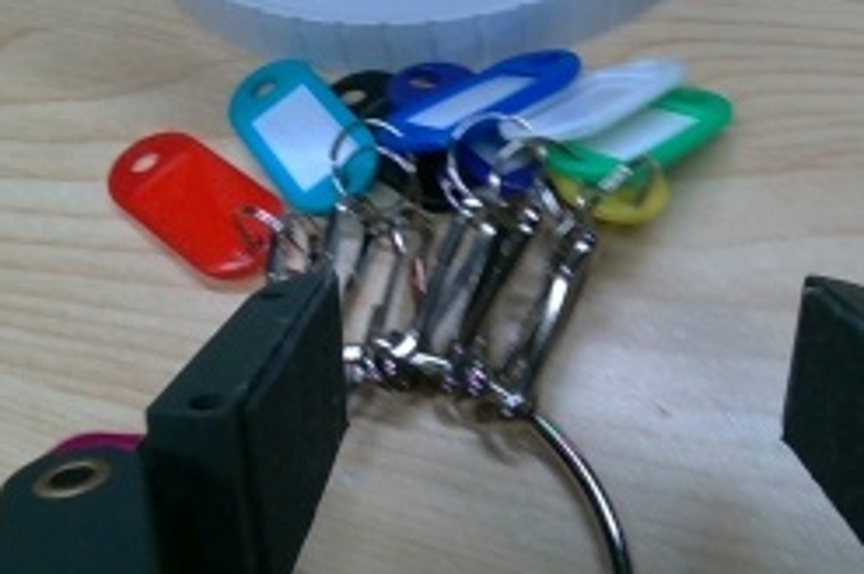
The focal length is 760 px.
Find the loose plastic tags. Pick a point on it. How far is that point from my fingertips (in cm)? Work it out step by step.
Where the fingertips would meet: pixel (566, 345), depth ≈ 11.2 cm
Loose plastic tags: pixel (292, 134), depth ≈ 16.2 cm
Ahead = object depth - fingertip depth = 16.2 - 11.2 = 5.0 cm
Right of the fingertips ≈ -5.4 cm
Down from the fingertips ≈ -4.2 cm
Distance = sqrt(ahead^2 + right^2 + down^2) = sqrt(5.0^2 + (-5.4)^2 + (-4.2)^2) = 8.5 cm
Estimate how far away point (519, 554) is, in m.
0.122
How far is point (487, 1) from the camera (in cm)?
16.3
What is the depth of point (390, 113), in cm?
16.0
